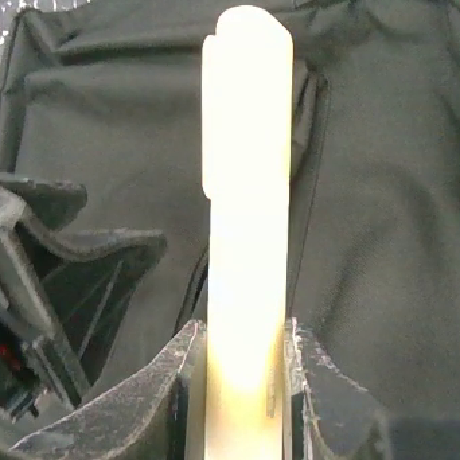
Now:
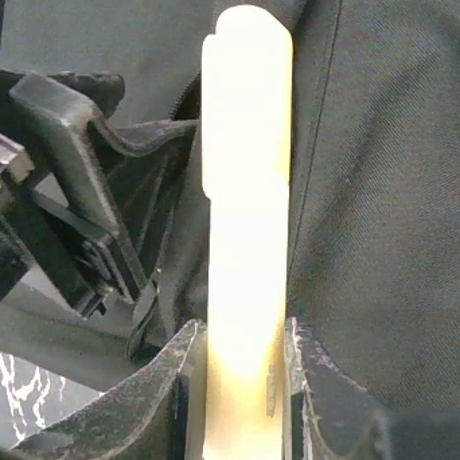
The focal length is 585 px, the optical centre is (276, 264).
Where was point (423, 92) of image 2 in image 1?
[387, 248]
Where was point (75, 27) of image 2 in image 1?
[83, 175]
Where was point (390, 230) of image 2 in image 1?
[362, 364]
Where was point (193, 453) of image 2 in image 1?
moved
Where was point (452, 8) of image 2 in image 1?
[409, 182]
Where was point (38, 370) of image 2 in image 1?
out of view
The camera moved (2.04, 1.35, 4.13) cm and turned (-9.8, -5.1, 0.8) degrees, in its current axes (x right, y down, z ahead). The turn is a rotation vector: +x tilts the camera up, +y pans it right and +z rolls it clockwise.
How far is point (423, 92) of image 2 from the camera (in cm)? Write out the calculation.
Same point in image 1: (387, 248)
Lens distortion: small
With the camera's turn undone = (387, 248) rotated by (9.8, 5.1, -0.8) degrees = (444, 143)
Disparity in y = 143 - 92 = 51 px
Pixels from centre = 143 - 264 = -121 px
Depth = (focal length * move down - pixels from centre * move ahead) / disparity = (585 * 1.35 - (-121) * 4.13) / 51 = (789.75 - (-499.73)) / 51 = 1289.48 / 51 = 25.3 cm
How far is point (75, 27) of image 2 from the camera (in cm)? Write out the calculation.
Same point in image 1: (83, 175)
Lens distortion: small
With the camera's turn undone = (83, 175) rotated by (9.8, 5.1, -0.8) degrees = (131, 75)
Disparity in x = 131 - 75 = 56 px
Pixels from centre = 131 - 276 = -145 px
Depth = (focal length * move right - pixels from centre * move ahead) / disparity = (585 * 2.04 - (-145) * 4.13) / 56 = (1193.4 - (-598.85)) / 56 = 1792.25 / 56 = 32.0 cm
